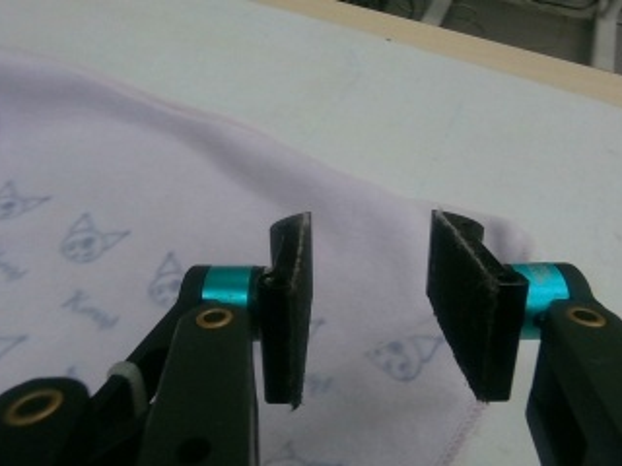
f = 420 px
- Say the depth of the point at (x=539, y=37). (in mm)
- 1481 millimeters.
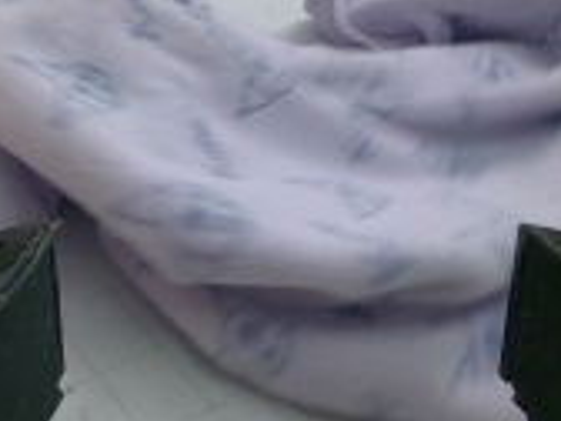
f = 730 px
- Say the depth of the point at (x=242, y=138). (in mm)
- 215 millimeters.
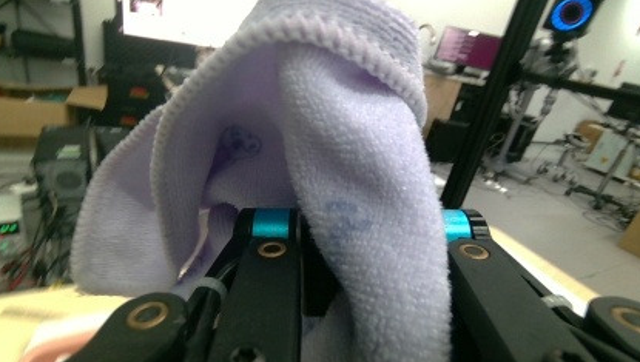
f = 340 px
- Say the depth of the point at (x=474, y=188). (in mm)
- 2948 millimeters.
